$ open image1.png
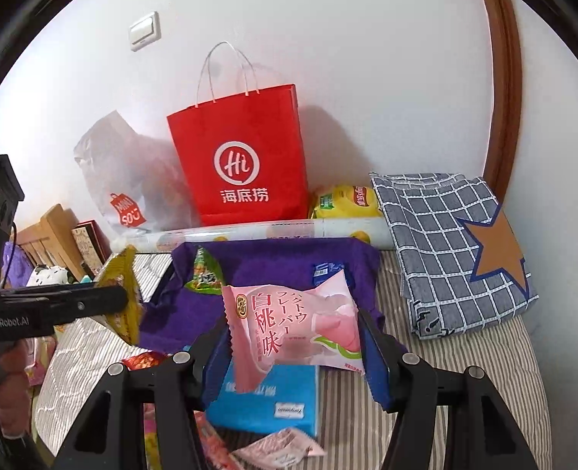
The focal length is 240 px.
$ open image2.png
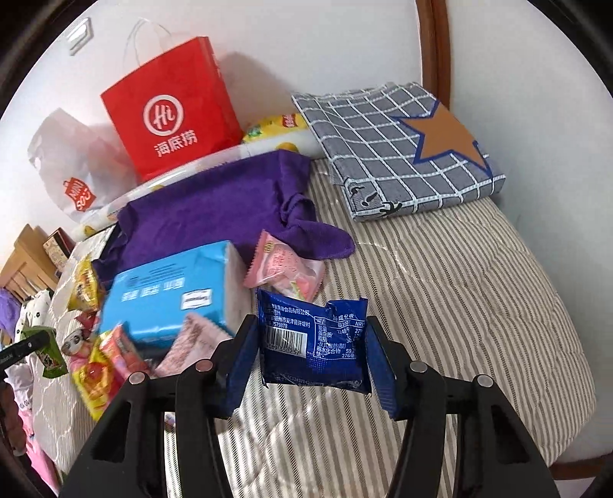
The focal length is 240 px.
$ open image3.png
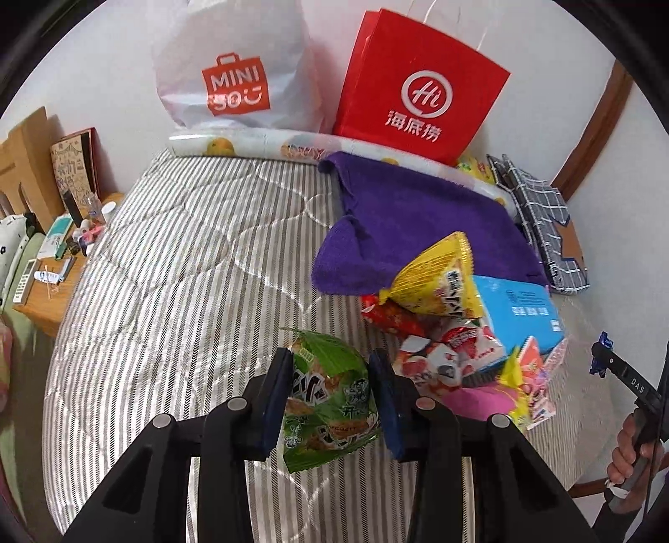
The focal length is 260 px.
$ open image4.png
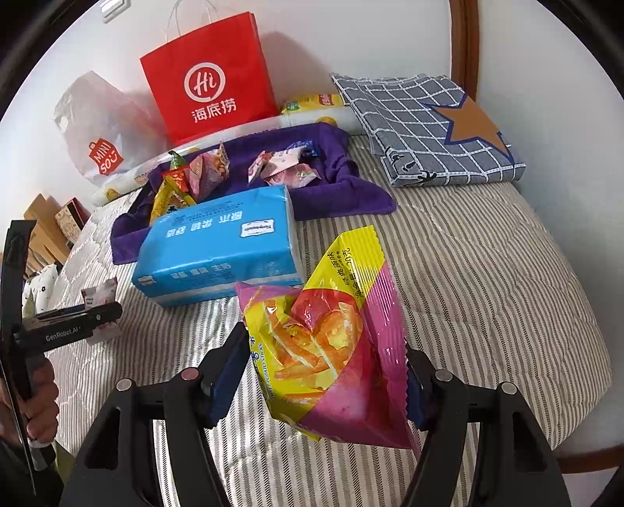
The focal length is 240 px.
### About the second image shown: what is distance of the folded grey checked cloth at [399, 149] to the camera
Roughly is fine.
roughly 302 mm

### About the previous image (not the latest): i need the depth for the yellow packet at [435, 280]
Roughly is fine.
roughly 171 mm

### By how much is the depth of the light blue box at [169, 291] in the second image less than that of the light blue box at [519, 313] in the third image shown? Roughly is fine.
29 mm

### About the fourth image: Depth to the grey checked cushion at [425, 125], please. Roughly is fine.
roughly 316 mm

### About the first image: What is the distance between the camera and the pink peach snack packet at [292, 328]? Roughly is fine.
roughly 84 mm

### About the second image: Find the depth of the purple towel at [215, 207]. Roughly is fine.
roughly 327 mm

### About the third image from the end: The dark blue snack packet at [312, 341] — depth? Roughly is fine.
roughly 100 mm

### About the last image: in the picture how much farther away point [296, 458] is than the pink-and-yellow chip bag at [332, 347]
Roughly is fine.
roughly 41 mm

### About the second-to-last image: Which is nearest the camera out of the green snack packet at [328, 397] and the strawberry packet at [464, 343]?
the green snack packet

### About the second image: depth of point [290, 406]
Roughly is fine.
roughly 157 mm

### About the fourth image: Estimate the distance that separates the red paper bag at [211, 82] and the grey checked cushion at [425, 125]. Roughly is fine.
roughly 385 mm

